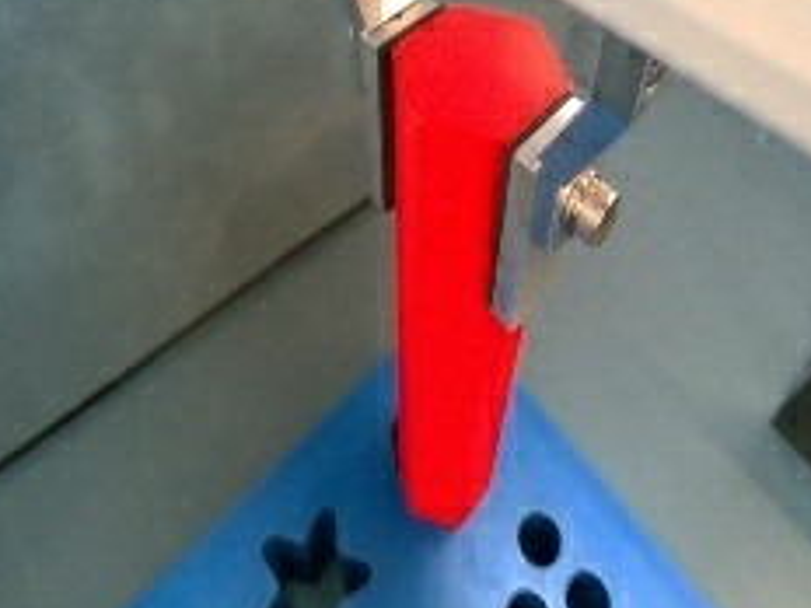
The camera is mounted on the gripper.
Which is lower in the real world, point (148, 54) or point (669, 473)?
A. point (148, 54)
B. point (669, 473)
B
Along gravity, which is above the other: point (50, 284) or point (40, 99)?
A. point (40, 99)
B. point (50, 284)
A
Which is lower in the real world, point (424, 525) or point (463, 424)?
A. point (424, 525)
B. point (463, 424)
A
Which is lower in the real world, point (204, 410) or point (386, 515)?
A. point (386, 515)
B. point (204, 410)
B
